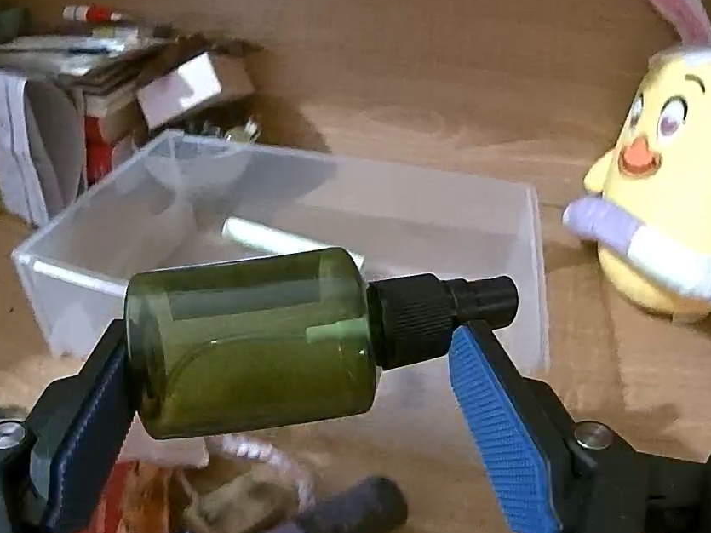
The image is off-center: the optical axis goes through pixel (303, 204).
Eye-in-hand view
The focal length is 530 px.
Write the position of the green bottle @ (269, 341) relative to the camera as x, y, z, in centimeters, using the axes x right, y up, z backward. [-0.5, -2.9, -10.4]
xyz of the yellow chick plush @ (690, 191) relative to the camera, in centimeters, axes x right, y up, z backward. [22.3, 0.4, -23.6]
